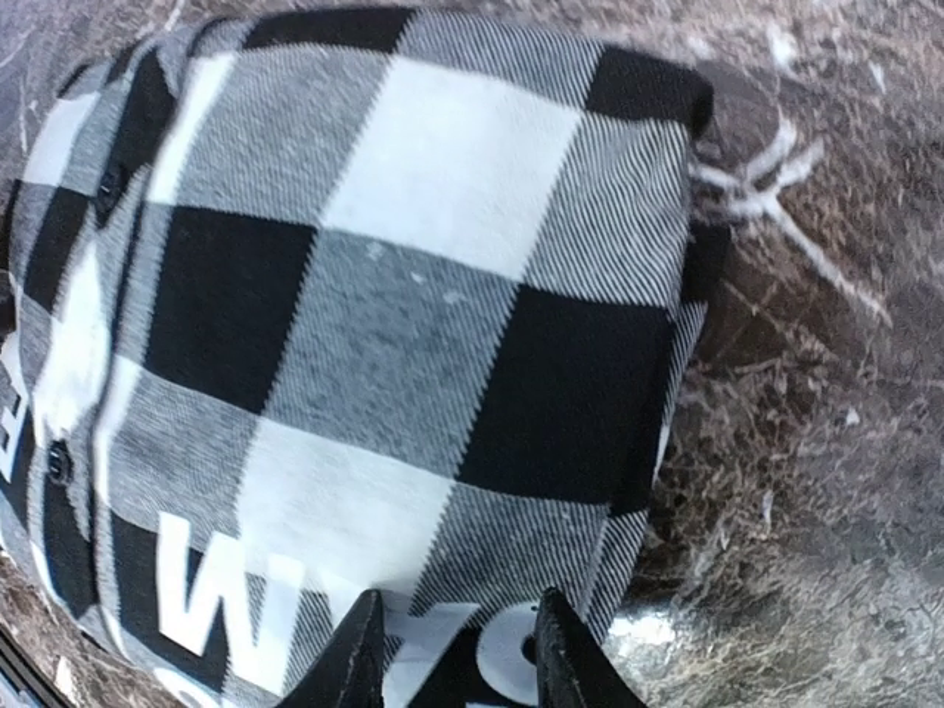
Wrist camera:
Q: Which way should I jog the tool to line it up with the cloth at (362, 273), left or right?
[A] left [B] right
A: [A] left
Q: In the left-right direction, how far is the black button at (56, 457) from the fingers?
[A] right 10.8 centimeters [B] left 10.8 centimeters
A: [B] left 10.8 centimeters
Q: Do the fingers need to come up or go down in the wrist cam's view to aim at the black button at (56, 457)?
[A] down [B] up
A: [B] up
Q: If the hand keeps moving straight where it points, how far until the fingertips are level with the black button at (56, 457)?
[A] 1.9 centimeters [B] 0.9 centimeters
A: [A] 1.9 centimeters
